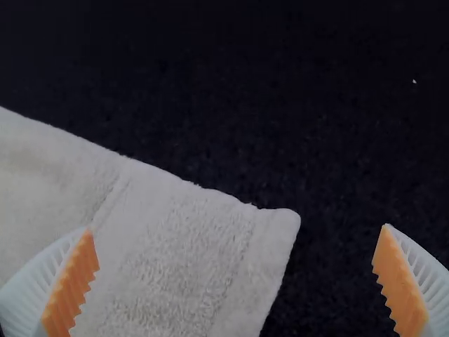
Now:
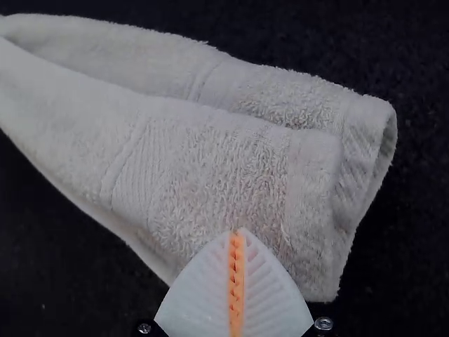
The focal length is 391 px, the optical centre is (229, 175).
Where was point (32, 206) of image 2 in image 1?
out of view
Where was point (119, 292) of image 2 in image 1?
out of view
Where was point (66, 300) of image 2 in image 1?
out of view
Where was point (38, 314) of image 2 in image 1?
out of view
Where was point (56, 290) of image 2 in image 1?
out of view
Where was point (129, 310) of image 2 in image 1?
out of view
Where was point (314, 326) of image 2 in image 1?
on the gripper
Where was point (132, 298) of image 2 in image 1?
out of view
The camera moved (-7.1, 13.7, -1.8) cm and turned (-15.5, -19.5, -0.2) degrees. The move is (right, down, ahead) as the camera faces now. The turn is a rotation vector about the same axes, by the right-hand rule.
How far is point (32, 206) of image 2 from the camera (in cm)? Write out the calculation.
In image 1: out of view, so can't triangulate
Estimated depth: about 23.3 cm
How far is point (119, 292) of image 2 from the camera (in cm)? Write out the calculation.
In image 1: out of view, so can't triangulate
Estimated depth: about 18.9 cm
